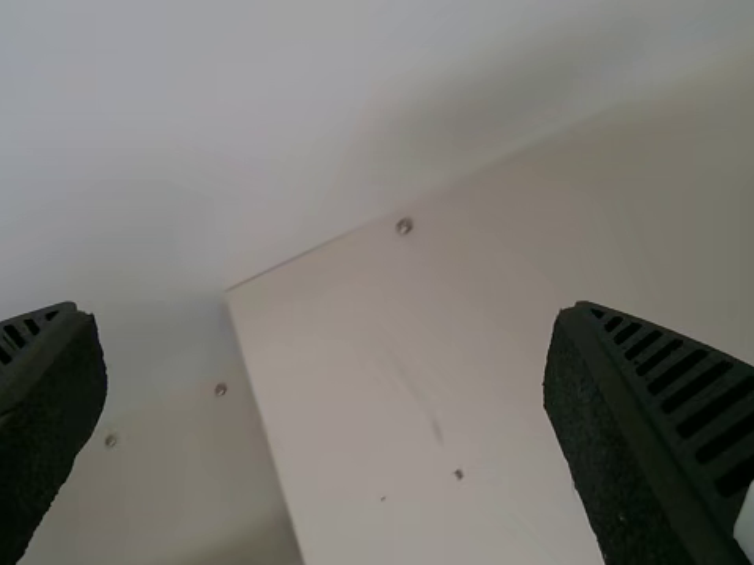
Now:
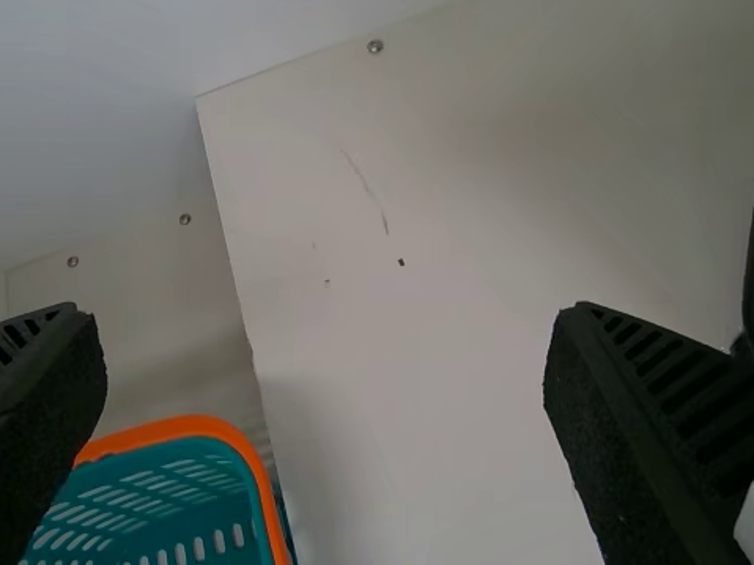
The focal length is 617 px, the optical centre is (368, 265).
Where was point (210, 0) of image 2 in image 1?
[235, 216]
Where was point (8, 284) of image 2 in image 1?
hidden
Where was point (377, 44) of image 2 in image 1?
[406, 224]
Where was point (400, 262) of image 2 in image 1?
[458, 474]
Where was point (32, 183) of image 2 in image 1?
hidden
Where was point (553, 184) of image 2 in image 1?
hidden
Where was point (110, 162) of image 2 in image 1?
[141, 355]
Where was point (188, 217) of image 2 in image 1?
[223, 387]
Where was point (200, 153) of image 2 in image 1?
[231, 333]
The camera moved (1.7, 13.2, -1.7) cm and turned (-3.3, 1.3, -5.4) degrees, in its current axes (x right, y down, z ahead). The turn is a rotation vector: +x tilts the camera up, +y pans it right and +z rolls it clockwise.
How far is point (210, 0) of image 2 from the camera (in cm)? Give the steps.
In image 1: (235, 216)
Lens distortion: small
Without the rotation = (235, 216) rotated by (3.3, -1.3, 5.4) degrees = (226, 167)
Disparity in y = 167 - 0 = 167 px
Pixels from centre = 167 - 265 = -98 px
Depth = (focal length * move down - pixels from centre * move ahead) / disparity = (617 * 13.2 - (-98) * (-1.7)) / 167 = (8144.4 - 166.6) / 167 = 7977.8 / 167 = 47.8 cm
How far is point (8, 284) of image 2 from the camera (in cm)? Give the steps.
In image 1: hidden, so can't triangulate
Estimated depth ≈ 69.9 cm
